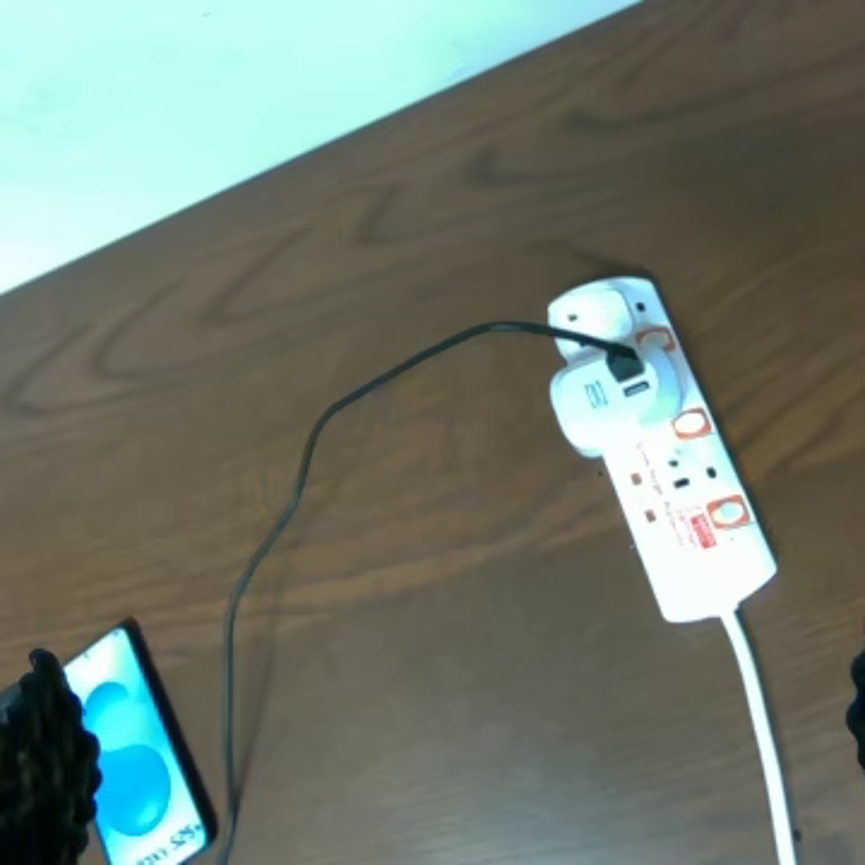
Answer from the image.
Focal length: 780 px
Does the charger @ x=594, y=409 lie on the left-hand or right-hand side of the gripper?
right
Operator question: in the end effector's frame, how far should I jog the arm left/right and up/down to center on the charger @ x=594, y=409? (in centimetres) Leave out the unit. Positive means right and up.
(8.1, -9.8)
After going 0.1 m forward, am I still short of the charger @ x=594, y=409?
yes
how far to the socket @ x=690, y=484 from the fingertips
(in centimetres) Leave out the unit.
36.8
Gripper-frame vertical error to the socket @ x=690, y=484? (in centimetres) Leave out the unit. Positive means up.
-13.8
